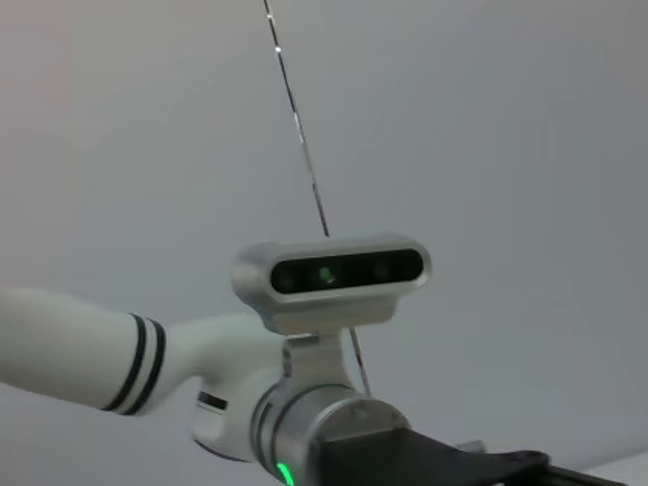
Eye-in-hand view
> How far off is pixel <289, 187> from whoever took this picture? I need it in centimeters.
86.1
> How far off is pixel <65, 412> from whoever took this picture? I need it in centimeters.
83.1
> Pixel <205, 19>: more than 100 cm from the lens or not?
no
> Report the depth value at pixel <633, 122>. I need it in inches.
35.4
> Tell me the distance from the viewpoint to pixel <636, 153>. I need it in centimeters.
89.9
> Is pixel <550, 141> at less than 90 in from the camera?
yes
